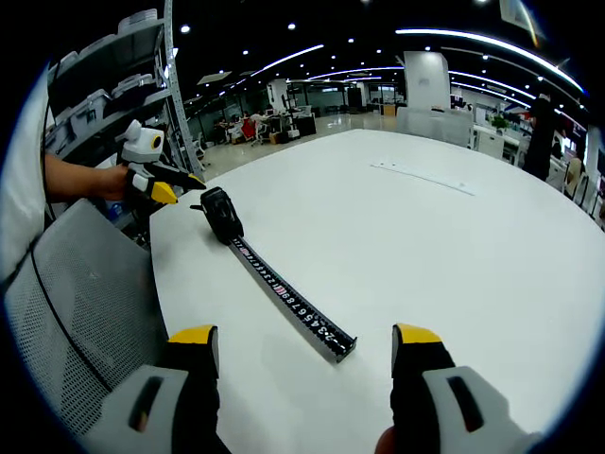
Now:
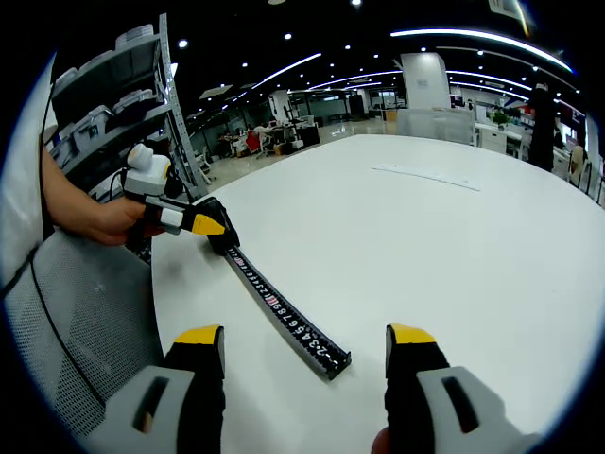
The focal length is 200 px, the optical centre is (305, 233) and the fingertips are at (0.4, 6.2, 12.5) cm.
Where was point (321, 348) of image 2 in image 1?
[329, 334]
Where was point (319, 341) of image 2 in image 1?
[327, 328]
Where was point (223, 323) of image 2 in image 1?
[221, 318]
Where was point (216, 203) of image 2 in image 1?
[221, 194]
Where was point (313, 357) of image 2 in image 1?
[322, 342]
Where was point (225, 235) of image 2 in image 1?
[229, 225]
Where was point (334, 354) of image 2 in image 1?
[341, 340]
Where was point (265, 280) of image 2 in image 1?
[272, 270]
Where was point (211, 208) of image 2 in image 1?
[216, 198]
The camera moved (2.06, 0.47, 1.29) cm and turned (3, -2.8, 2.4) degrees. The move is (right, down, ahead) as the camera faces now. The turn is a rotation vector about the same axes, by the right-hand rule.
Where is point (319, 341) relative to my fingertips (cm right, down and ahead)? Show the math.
In image 1: (327, 328)
Lens distortion: large, but it mostly cancels out here
Without the rotation = (327, 328) rotated by (-3, 2.8, -2.4) degrees = (342, 341)
Parallax in x = 342 - 319 = 23 px
Pixels from centre = 342 - 305 = 37 px
Depth = (focal length * move right - pixels from centre * move ahead) / parallax = (200 * 2.06 - 37 * 1.29) / 23 = (412 - 47.73) / 23 = 364.27 / 23 = 15.8 cm
Right of the camera ≈ 1.2 cm
Down from the camera ≈ 9.5 cm
Offset = (right, down, depth) - fingertips = (1.2, 9.5, 15.8) - (0.4, 6.2, 12.5) = (0.8, 3.3, 3.3) cm
Between the fingers? no
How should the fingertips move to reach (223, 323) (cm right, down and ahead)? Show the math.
In image 1: (221, 318)
Lens distortion: too large to triangulate
Estimated depth ≈ 19.8 cm
Right of the camera ≈ -9.3 cm
Down from the camera ≈ 10.1 cm
Offset = (right, down, depth) - fingertips = (-9.3, 10.1, 19.8) - (0.4, 6.2, 12.5) = (-9.7, 3.9, 7.3) cm
Between the fingers? no
